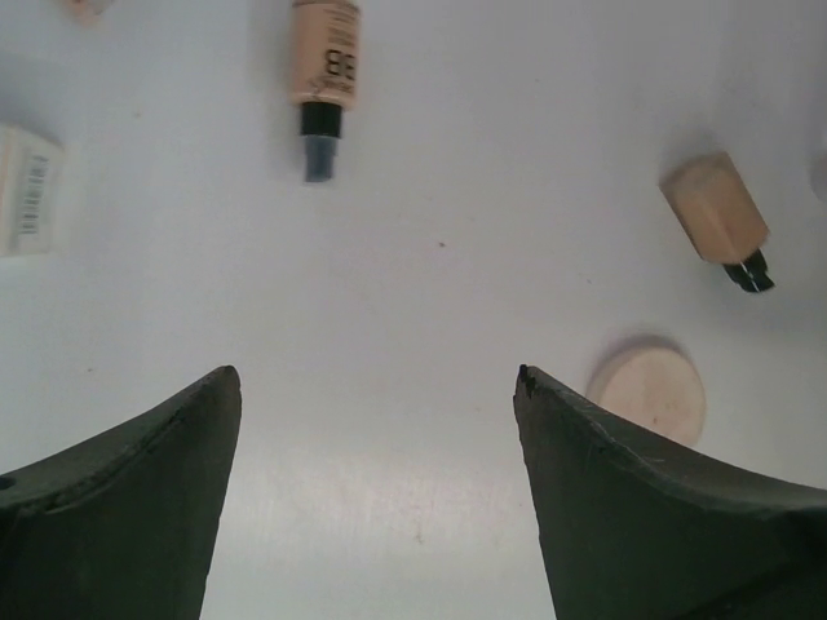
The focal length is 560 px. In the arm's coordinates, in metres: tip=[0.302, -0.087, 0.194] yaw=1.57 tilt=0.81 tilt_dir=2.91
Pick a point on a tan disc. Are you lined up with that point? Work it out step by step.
Tan disc: at (648, 388)
Going straight down, the gripper lands at: (308, 312)
Offset right in the image ≈ 0.228 m
Offset up in the image ≈ -0.057 m
Image right, in the arm's axes = (cos(yaw), sin(yaw)) = (cos(1.57), sin(1.57)) = (0.001, 1.000)
Image up, in the arm's axes = (-sin(yaw), cos(yaw)) = (-1.000, 0.001)
Move = offset right · image right + offset up · image up = 0.228 · (0.001, 1.000) + (-0.057) · (-1.000, 0.001) = (0.057, 0.228) m
Goal = tip + move = (0.302, -0.087) + (0.057, 0.228) = (0.359, 0.141) m
Distance to move = √(0.057² + 0.228²) = 0.235 m
Lined up (within 0.02 m)? 0.235 ≥ 0.02, so no
